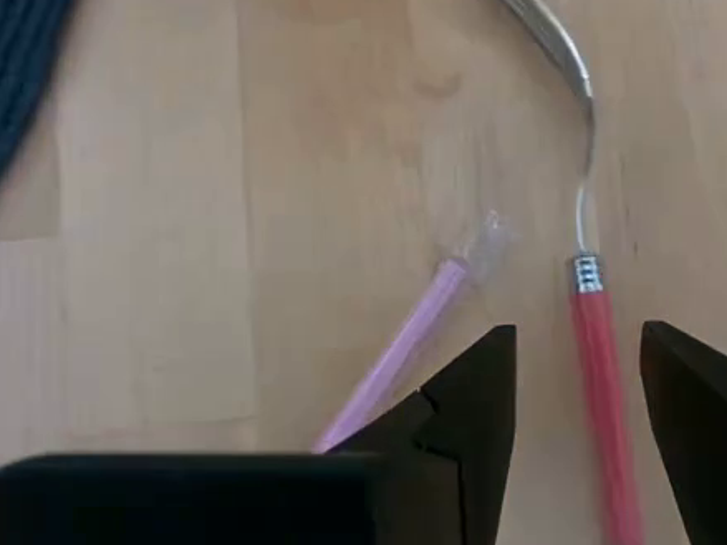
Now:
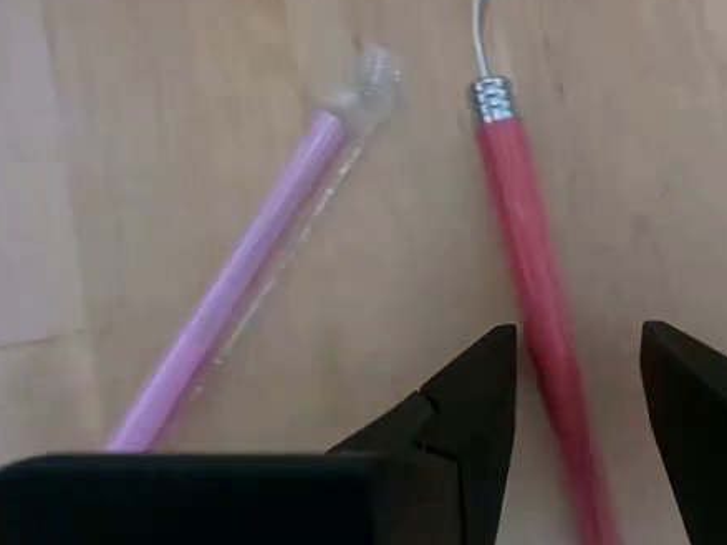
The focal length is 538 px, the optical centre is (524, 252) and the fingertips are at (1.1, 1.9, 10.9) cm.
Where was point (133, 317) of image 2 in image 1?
[287, 401]
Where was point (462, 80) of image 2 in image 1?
[562, 252]
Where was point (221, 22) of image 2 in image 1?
[374, 180]
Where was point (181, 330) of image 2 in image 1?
[329, 419]
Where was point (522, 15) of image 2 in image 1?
[609, 190]
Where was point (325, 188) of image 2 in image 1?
[446, 317]
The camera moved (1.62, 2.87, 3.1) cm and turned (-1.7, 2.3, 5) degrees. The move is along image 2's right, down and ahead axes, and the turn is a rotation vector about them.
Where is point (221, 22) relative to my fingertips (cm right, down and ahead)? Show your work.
Same point in image 1: (374, 180)
Lens distortion: small
Without the rotation = (374, 180) rotated by (1.7, -2.3, -5) degrees = (343, 177)
Parallax in y = 177 - 22 = 155 px
Pixels from centre = 177 - 252 = -75 px
Depth = (focal length * move down - pixels from centre * move ahead) / parallax = (538 * 2.87 - (-75) * 3.1) / 155 = (1544.06 - (-232.5)) / 155 = 1776.56 / 155 = 11.5 cm
Right of the camera = (x - centre x) * depth / focal length = (221 - 524) * 11.5 / 538 = -6.5 cm
Down from the camera = (y - centre y) * depth / focal length = (22 - 252) * 11.5 / 538 = -4.9 cm
From the fingertips = (right, down, depth) - fingertips = (-6.5, -4.9, 11.5) - (1.1, 1.9, 10.9) = (-7.6, -6.8, 0.6) cm
Would the fingertips close on that exact spot? no
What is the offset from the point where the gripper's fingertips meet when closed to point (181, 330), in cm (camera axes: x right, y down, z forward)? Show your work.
Same point in image 1: (329, 419)
Lens distortion: small
Without the rotation = (329, 419) rotated by (1.7, -2.3, -5) degrees = (321, 421)
Parallax in x = 321 - 181 = 140 px
Pixels from centre = 321 - 524 = -203 px
Depth = (focal length * move right - pixels from centre * move ahead) / parallax = (538 * 1.62 - (-203) * 3.1) / 140 = (871.56 - (-629.3)) / 140 = 1500.86 / 140 = 10.7 cm
Right of the camera = (x - centre x) * depth / focal length = (181 - 524) * 10.7 / 538 = -6.8 cm
Down from the camera = (y - centre y) * depth / focal length = (330 - 252) * 10.7 / 538 = 1.6 cm
From the fingertips = (right, down, depth) - fingertips = (-6.8, 1.6, 10.7) - (1.1, 1.9, 10.9) = (-7.9, -0.3, -0.2) cm
Would the fingertips close on that exact spot? no
